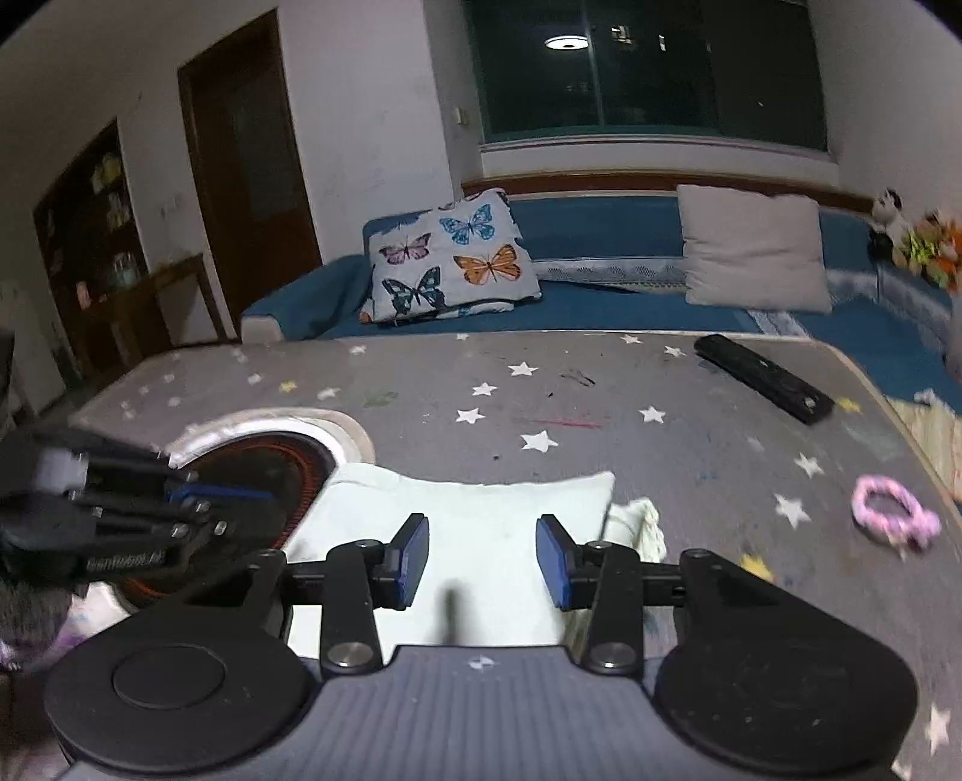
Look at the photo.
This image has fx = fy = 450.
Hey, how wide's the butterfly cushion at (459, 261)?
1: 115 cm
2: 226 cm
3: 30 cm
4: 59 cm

4: 59 cm

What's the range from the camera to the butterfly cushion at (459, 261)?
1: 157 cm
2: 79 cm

1: 157 cm

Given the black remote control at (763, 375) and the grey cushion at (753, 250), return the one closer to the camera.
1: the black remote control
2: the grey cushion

1: the black remote control

